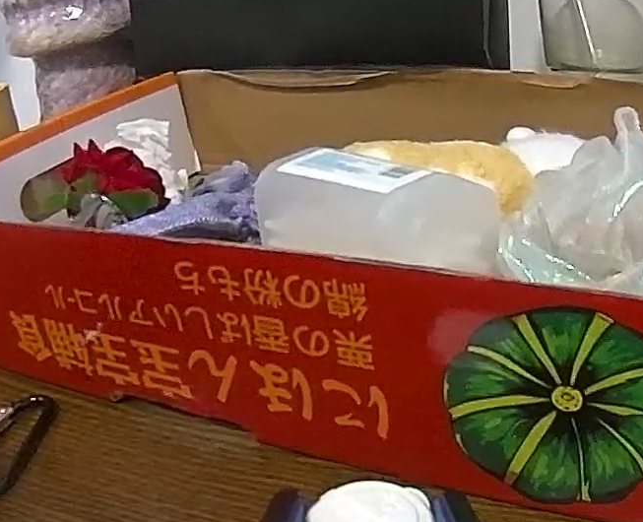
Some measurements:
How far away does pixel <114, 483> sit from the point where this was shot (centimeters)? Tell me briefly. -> Estimated at 21.8 centimetres.
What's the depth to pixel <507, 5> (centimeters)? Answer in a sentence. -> Pixel <507, 5> sits about 49.5 centimetres away.
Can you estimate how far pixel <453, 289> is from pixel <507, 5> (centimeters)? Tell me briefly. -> Looks like 39.6 centimetres.
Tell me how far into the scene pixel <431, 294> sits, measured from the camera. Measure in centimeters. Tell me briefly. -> Approximately 16.8 centimetres.
